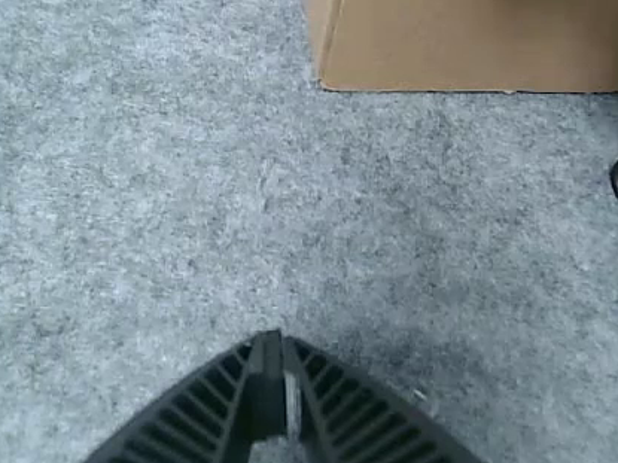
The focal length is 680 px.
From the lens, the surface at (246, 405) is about 116 mm away.
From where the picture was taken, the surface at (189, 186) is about 200 mm away.
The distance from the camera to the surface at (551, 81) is 230 mm.
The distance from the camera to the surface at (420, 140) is 219 mm.
